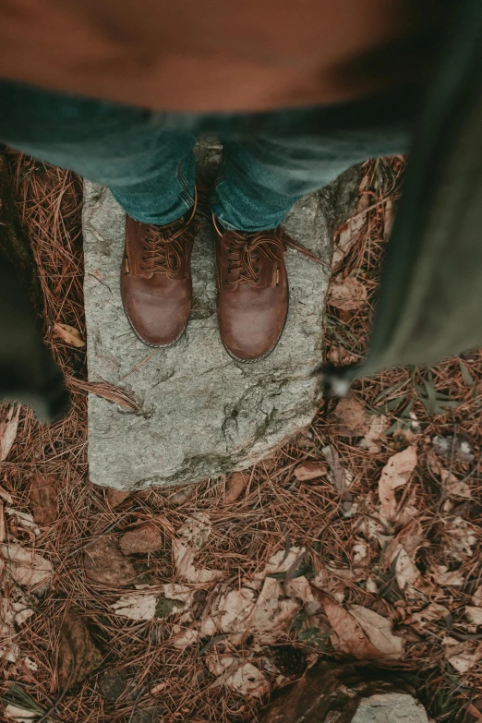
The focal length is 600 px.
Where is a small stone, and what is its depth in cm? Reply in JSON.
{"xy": [107, 563], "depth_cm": 102.5}
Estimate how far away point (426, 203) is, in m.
0.449
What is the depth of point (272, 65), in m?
0.453
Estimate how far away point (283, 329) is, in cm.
94.1
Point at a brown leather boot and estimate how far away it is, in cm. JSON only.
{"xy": [158, 279], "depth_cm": 88.1}
